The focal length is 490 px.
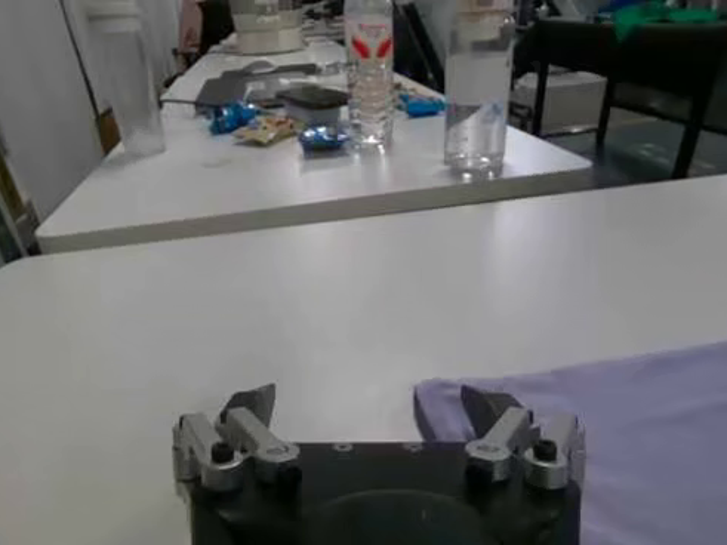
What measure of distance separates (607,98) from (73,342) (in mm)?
3471

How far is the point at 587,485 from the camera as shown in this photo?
0.685 ft

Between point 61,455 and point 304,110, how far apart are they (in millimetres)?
641

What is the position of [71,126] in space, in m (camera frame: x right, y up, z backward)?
(-1.395, 0.697, -2.259)

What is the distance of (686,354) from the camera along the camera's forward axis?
0.901 ft

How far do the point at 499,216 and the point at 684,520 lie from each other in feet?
0.95

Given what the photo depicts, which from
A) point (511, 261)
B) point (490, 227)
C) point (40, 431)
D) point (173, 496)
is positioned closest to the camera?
point (173, 496)

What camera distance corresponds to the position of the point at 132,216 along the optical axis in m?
0.49

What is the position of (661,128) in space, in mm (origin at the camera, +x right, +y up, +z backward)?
(2061, 1000, -3490)

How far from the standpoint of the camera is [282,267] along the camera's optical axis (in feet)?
1.25

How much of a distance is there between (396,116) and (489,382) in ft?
2.08

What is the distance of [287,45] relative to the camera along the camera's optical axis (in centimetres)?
185.9

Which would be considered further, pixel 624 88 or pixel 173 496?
pixel 624 88

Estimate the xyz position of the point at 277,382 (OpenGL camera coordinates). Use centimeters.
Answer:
(-4.8, -6.1, -26.8)

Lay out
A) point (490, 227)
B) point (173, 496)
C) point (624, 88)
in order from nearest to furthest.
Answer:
point (173, 496) < point (490, 227) < point (624, 88)

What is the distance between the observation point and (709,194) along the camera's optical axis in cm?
46.2

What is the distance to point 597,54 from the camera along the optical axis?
2438 millimetres

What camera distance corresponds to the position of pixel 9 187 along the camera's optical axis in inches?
19.19

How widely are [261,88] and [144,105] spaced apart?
1.240 feet

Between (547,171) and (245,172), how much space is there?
0.35 metres

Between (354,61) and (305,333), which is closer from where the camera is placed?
(305,333)

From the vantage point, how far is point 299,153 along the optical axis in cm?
65.0
